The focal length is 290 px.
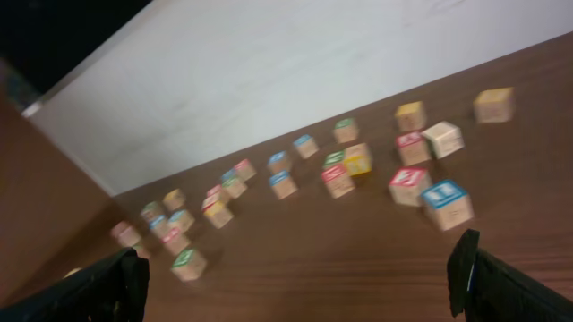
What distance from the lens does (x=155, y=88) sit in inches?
28.62

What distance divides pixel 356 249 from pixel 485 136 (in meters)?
0.22

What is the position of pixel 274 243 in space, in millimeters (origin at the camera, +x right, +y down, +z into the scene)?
(-13, 113, 393)

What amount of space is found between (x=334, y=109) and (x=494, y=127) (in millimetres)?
319

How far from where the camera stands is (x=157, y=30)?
0.63 metres

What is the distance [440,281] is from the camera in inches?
9.61

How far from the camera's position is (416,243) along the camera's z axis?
0.28 metres

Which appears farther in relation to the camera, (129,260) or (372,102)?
(372,102)

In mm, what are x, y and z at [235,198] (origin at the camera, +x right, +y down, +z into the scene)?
(-92, 72, 557)

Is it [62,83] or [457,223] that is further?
[62,83]

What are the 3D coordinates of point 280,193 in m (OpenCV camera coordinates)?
(-0.005, 0.053, 0.468)

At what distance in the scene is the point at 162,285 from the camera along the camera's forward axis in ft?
1.46

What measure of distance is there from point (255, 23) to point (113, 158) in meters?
0.68

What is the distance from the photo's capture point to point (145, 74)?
710 mm

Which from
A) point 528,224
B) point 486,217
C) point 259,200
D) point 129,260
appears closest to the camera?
point 129,260

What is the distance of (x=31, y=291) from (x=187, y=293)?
1.906 feet

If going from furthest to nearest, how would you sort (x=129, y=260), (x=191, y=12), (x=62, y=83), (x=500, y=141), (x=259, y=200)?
(x=62, y=83) > (x=191, y=12) > (x=259, y=200) > (x=500, y=141) > (x=129, y=260)

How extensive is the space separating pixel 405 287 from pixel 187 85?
2.057ft

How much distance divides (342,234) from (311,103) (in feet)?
1.19

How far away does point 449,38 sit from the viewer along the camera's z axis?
1.624 ft

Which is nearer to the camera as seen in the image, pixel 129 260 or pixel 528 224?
pixel 129 260

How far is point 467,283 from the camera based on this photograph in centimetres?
8.2

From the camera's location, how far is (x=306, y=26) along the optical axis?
21.49 inches
